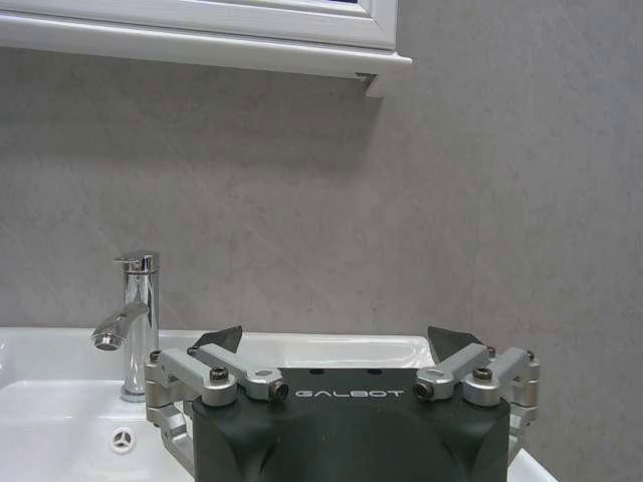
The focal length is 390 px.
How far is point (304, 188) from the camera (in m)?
0.576
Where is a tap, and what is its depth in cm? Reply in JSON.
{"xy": [124, 330], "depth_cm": 40.6}
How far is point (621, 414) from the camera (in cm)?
65.4
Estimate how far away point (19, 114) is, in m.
0.529
